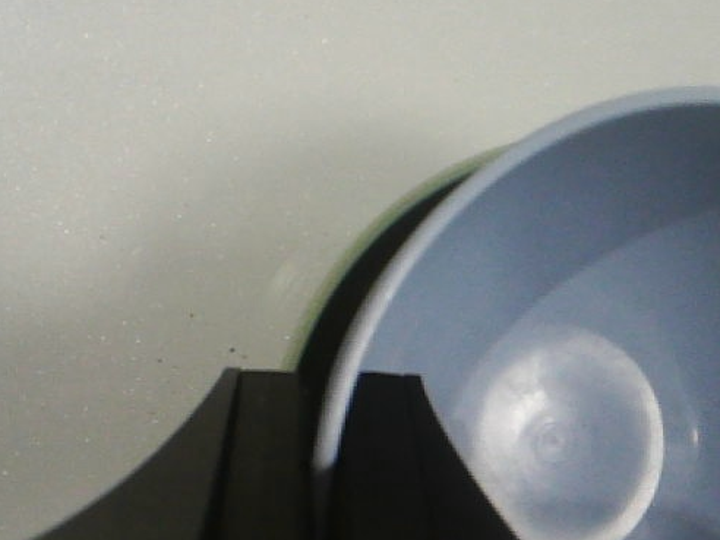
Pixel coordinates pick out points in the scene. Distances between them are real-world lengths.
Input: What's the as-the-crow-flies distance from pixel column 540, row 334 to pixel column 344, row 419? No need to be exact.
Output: Somewhere around 3 inches.
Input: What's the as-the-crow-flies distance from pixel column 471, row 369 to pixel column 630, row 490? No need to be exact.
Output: Somewhere around 2 inches.
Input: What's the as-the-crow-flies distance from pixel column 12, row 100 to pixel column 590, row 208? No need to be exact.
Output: Somewhere around 6 inches.
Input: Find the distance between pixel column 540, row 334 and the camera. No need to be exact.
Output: Somewhere near 7 inches.
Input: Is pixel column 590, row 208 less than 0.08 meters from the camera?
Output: no
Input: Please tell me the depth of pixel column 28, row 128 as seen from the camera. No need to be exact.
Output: 7 inches, roughly.
